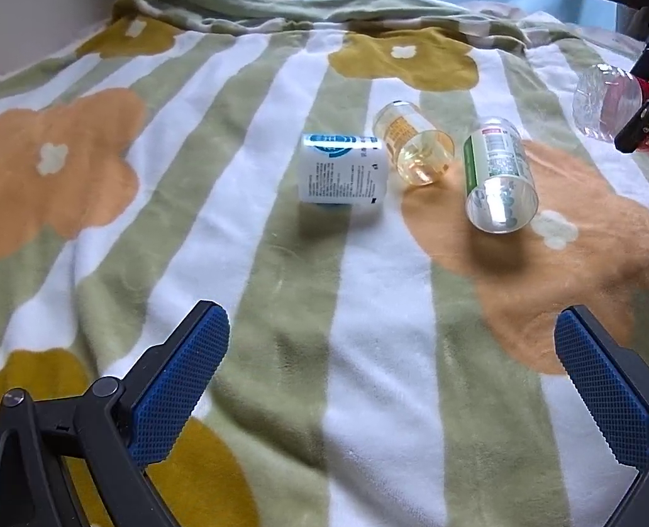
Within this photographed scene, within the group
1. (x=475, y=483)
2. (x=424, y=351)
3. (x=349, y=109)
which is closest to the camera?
(x=475, y=483)

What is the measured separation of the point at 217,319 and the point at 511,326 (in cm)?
21.1

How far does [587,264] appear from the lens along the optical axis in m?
0.27

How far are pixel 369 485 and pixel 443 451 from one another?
0.150 feet

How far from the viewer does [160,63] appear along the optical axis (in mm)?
532

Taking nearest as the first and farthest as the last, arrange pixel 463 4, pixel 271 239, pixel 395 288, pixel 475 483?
pixel 475 483 → pixel 395 288 → pixel 271 239 → pixel 463 4

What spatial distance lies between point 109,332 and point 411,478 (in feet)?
0.71

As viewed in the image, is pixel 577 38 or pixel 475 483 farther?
pixel 577 38

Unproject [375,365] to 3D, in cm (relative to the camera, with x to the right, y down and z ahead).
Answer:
(3.0, 6.4, 23.7)

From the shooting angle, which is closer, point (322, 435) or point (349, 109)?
point (322, 435)

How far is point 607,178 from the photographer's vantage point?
338mm

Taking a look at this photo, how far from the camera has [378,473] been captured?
0.623ft

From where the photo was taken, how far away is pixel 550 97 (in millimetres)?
457

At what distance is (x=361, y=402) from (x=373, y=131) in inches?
11.16

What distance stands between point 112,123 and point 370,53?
41.1cm

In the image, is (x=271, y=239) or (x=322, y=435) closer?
(x=322, y=435)

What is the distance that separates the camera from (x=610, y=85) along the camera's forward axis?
0.20m

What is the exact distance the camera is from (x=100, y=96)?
1.443 feet

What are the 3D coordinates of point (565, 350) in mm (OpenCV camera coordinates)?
(73, 30, 102)

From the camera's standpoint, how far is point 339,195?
0.33m

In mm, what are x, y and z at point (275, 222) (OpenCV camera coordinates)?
(-43, -35, 337)

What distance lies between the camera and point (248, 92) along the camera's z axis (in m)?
0.48

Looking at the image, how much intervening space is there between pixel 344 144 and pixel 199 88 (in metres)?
0.30
